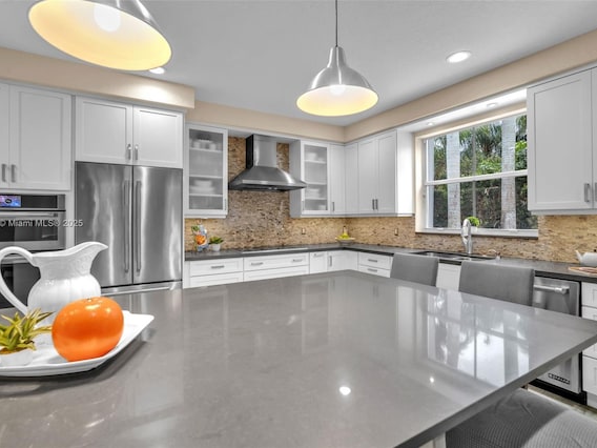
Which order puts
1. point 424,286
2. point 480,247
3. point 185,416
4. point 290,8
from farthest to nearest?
point 480,247 → point 290,8 → point 424,286 → point 185,416

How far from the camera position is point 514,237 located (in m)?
3.16

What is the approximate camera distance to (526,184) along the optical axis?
314 cm

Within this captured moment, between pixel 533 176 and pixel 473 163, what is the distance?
0.94m

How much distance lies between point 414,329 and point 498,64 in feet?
9.20

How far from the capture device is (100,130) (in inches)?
107

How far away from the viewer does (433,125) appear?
3.82 m

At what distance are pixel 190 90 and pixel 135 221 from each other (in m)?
1.40

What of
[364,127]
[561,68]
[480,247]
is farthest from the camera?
[364,127]

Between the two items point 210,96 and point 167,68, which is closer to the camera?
point 167,68

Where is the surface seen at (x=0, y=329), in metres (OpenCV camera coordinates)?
(-0.69, 0.25, 0.71)

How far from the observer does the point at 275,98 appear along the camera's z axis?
3.53m

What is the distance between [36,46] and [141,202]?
1.38 m

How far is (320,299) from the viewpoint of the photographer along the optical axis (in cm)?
145

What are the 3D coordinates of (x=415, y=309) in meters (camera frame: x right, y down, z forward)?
(0.46, 0.34, 1.29)

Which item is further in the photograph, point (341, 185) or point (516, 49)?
point (341, 185)

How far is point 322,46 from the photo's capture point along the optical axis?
2.48 meters

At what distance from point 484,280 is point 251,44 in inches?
89.3

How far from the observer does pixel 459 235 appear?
3.63 meters

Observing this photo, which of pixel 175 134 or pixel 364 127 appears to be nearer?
pixel 175 134

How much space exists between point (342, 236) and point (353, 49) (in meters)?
2.76

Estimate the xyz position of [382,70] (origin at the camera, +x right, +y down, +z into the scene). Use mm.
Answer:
(744, -1373, 2903)

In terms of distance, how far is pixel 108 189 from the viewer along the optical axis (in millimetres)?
2710
